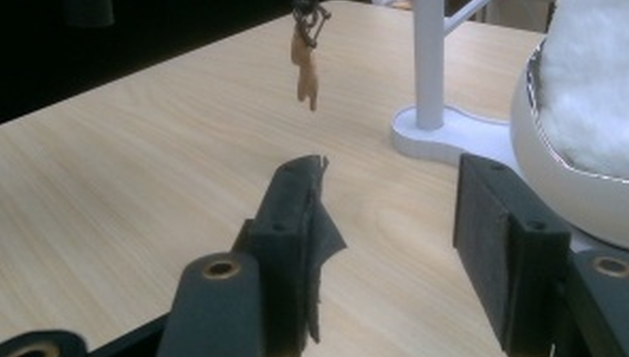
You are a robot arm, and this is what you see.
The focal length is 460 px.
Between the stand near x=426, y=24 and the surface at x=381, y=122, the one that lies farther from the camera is the surface at x=381, y=122.
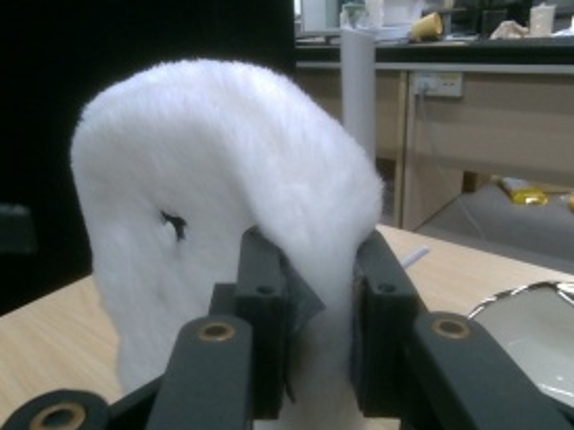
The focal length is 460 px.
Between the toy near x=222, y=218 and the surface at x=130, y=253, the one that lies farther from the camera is the surface at x=130, y=253.
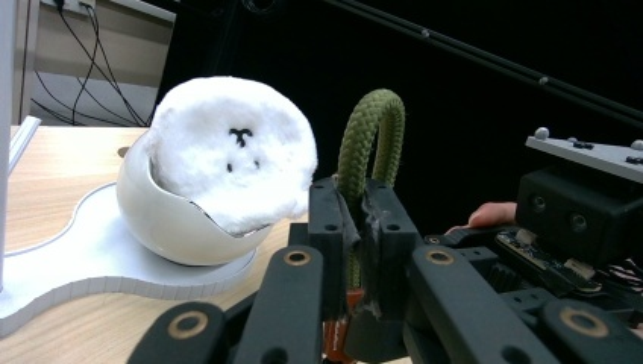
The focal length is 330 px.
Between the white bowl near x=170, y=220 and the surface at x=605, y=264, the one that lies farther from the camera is the white bowl near x=170, y=220.
